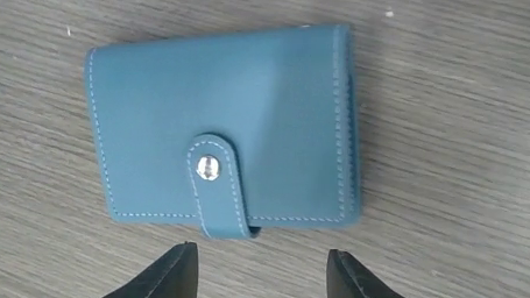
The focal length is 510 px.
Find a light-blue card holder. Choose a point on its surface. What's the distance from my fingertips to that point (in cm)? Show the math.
Where the fingertips would meet: pixel (256, 261), depth ≈ 14.9 cm
Light-blue card holder: pixel (225, 115), depth ≈ 18.8 cm
Forward = object depth - fingertip depth = 18.8 - 14.9 = 3.9 cm
Right of the fingertips ≈ -1.3 cm
Down from the fingertips ≈ -5.0 cm
Distance = √(forward² + right² + down²) = √(3.9² + (-1.3)² + (-5.0)²) = 6.5 cm
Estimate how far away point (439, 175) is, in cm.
19.2
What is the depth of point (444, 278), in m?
0.203
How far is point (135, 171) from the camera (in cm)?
20.6
